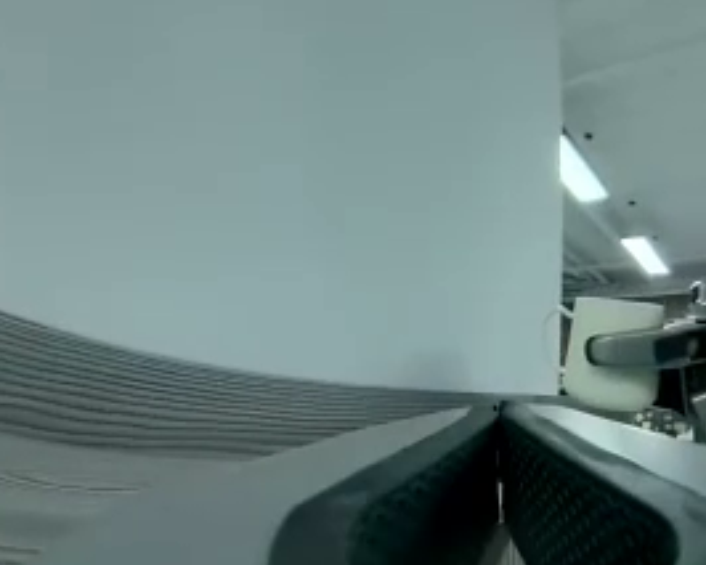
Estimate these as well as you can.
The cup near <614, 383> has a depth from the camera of 28 centimeters.
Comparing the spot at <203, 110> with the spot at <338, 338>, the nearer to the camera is the spot at <203, 110>.
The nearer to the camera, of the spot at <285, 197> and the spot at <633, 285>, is the spot at <285, 197>.
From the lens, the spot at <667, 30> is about 117 centimeters away.
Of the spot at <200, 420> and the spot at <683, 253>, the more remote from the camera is the spot at <683, 253>.
